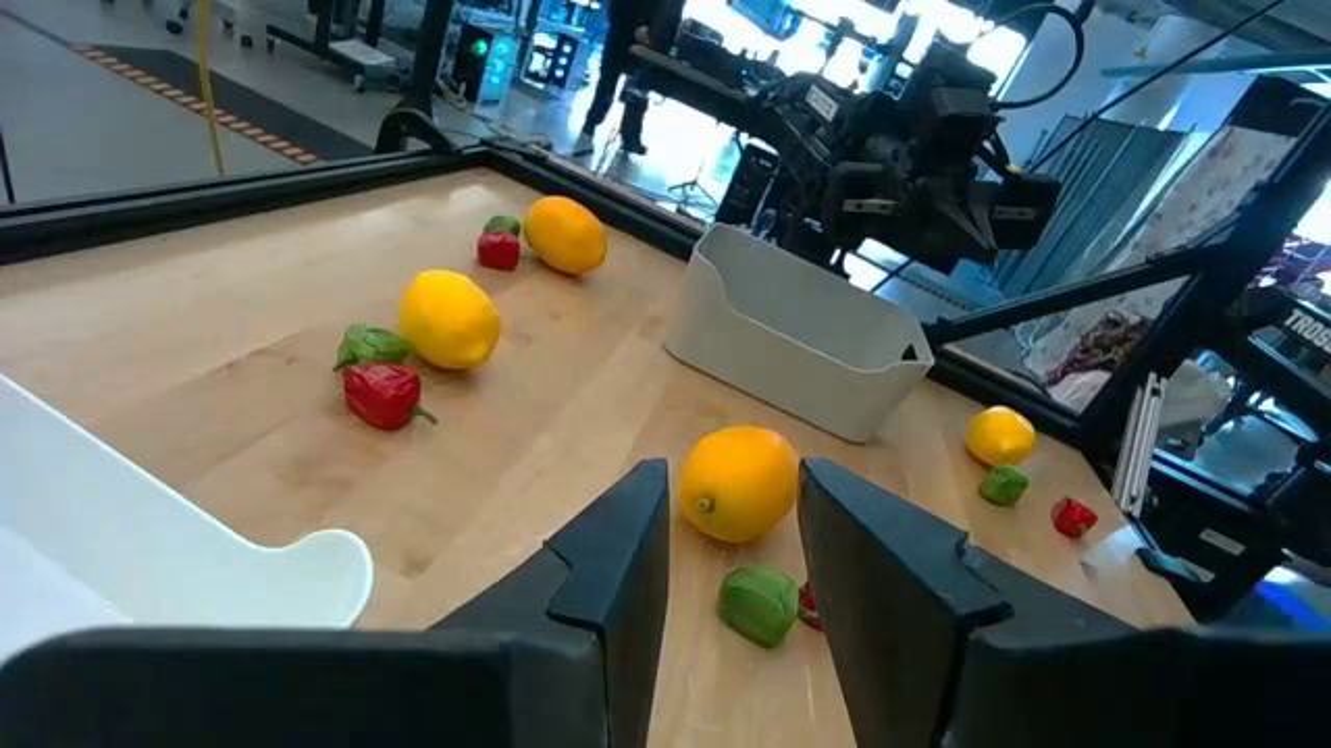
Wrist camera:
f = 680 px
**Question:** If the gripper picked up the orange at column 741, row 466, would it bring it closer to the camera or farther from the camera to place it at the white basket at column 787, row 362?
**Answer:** farther

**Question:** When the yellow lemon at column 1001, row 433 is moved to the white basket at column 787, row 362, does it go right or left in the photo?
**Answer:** left

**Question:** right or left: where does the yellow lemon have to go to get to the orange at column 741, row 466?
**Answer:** left

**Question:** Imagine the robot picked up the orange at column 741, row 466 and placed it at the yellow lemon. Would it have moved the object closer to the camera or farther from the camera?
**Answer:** farther

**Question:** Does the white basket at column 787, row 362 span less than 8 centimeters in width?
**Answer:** no

